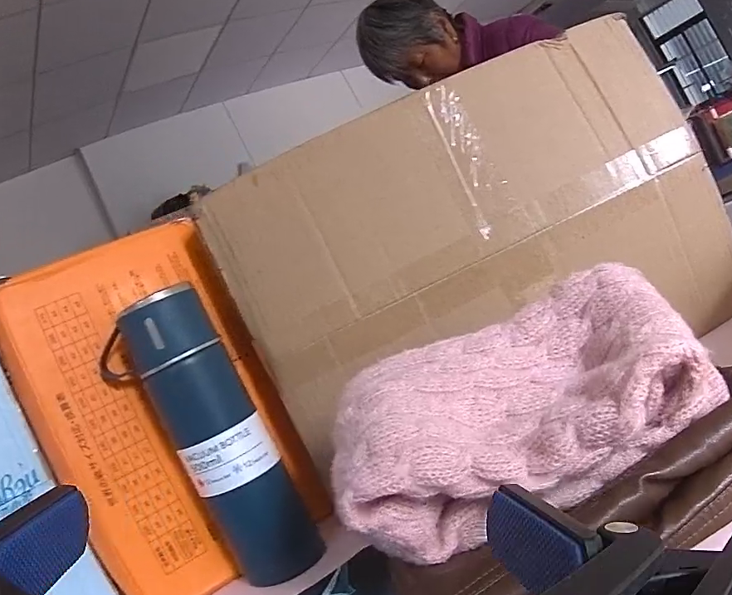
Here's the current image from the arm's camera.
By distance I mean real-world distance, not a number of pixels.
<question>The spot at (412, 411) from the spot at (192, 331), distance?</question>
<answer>roughly 190mm</answer>
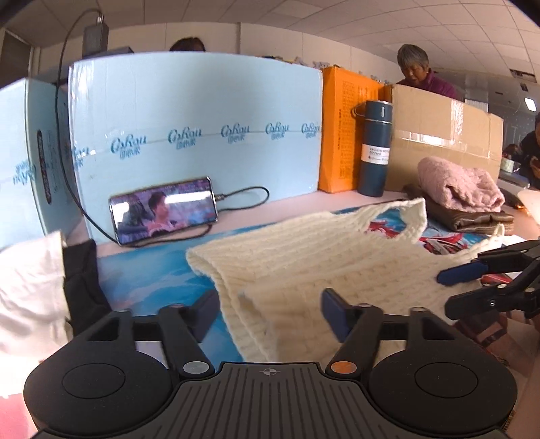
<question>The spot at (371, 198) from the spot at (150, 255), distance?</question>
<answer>roughly 467mm</answer>
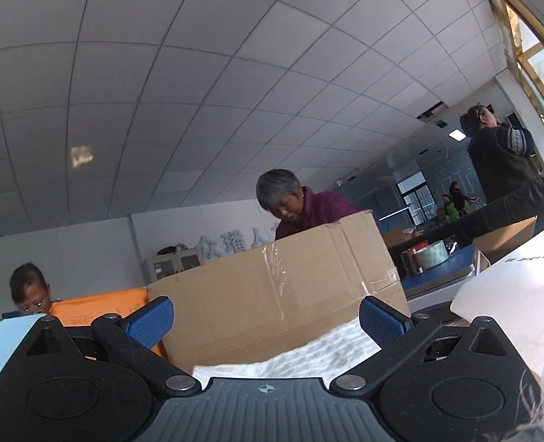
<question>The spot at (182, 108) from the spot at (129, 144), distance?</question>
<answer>roughly 667mm</answer>
